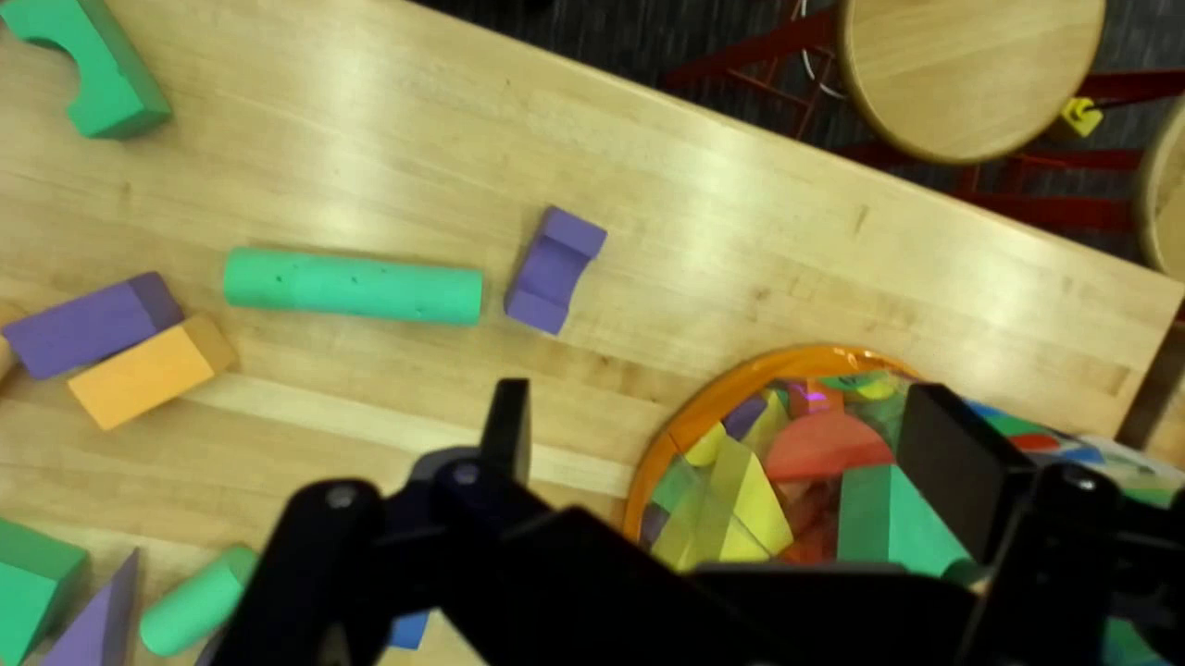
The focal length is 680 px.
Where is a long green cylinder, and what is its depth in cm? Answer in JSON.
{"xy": [352, 285], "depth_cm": 41.7}
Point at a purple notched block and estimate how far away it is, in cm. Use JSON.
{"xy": [554, 271], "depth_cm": 44.0}
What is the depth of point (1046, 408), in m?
0.555
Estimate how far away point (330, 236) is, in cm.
44.3
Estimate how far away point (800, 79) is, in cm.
145.4
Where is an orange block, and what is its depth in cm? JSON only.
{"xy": [152, 372], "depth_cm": 41.4}
